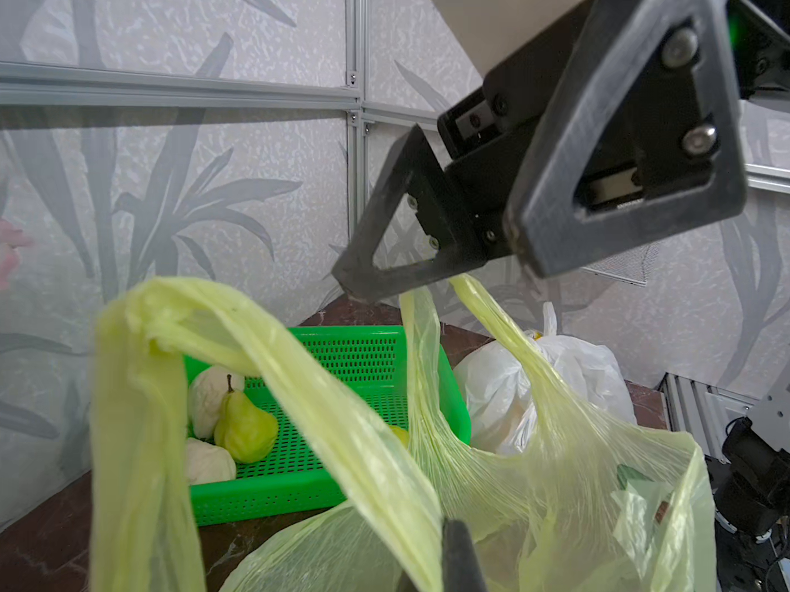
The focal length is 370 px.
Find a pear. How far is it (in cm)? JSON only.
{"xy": [247, 429], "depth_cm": 45.7}
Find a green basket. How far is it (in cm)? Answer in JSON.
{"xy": [284, 485], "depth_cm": 36.1}
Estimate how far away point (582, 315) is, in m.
0.79
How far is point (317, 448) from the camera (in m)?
0.07
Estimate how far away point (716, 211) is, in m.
0.10
